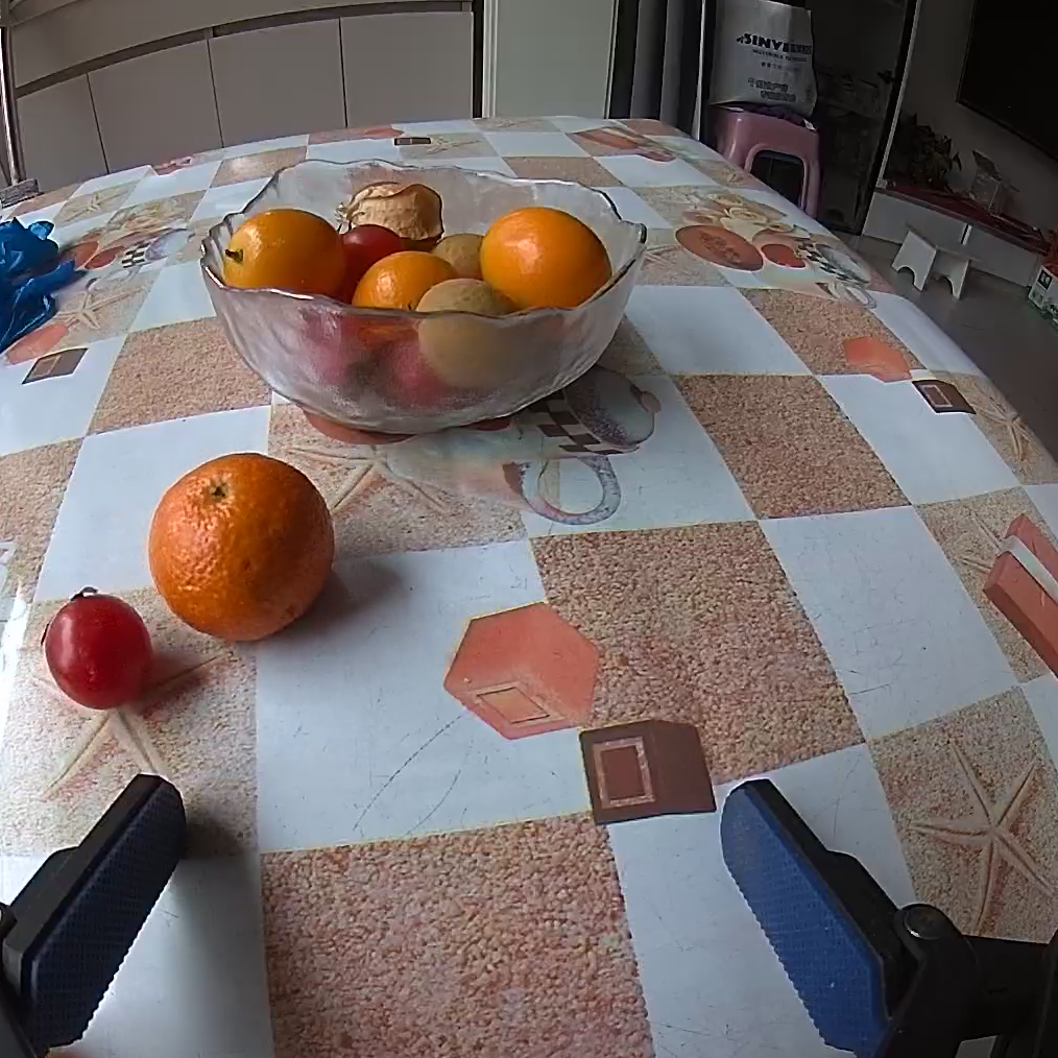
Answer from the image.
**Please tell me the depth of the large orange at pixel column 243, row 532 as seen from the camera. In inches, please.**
4.5 in

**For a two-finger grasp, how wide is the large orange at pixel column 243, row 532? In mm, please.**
37 mm

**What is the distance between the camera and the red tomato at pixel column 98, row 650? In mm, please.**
113 mm

